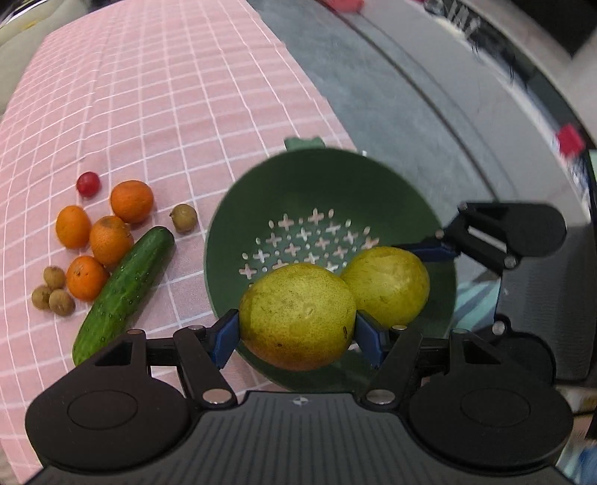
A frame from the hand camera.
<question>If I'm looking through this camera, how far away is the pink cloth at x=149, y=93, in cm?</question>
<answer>Roughly 30.6 cm.</answer>
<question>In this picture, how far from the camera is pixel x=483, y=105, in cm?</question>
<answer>About 100.2 cm.</answer>
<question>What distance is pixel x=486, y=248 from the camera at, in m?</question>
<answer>Roughly 0.148 m.</answer>
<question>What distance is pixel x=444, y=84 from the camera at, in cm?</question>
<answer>115.8 cm, roughly.</answer>
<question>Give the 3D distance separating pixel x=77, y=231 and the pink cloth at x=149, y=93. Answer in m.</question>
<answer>They're about 0.227 m apart.</answer>
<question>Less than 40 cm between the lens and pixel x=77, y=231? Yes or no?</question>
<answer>yes</answer>
